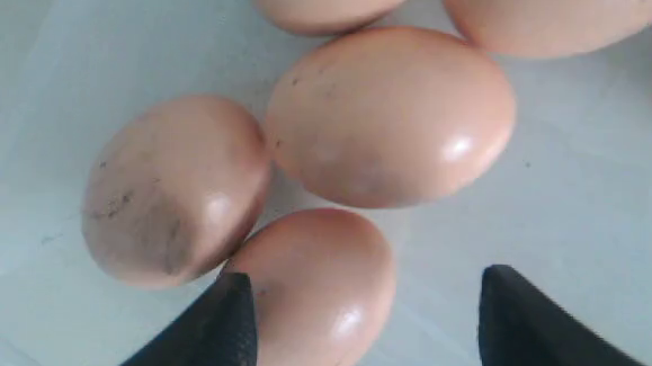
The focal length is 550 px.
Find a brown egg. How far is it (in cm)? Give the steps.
Position in the image: (178, 183)
Edges: (101, 266), (251, 116)
Apparent size = √((251 - 101)² + (266 - 116)²) = 212 px
Actual size ≈ 5.3 cm
Depth = focal length · actual size / apparent size = 550 · 5.3 / 212 = 13.8 cm
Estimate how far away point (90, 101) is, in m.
0.18
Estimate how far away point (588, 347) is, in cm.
8.3
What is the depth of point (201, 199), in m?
0.13
